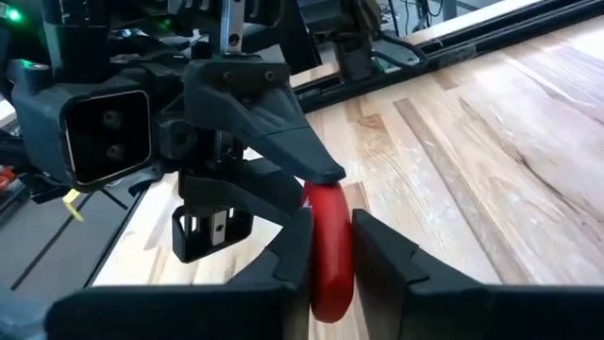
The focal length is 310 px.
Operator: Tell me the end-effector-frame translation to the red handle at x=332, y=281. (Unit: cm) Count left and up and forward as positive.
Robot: +0.3, -0.6, -2.4
